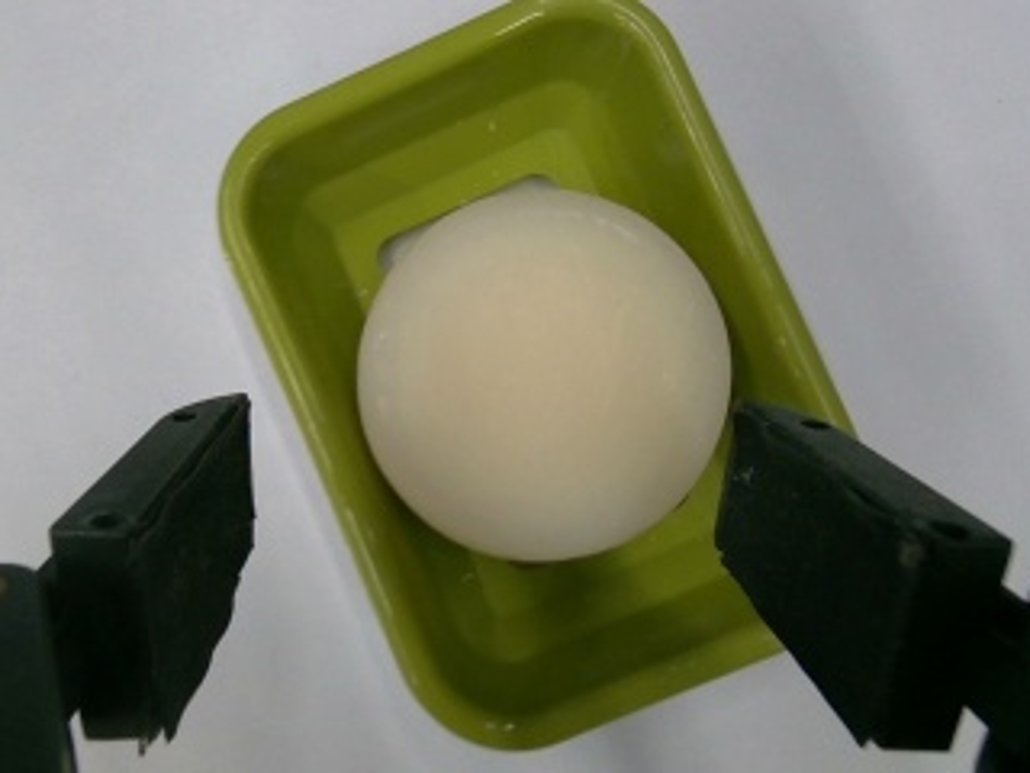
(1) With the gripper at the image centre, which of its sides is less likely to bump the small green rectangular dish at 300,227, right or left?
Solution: Right.
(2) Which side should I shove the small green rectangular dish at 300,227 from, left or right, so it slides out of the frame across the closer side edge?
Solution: Right.
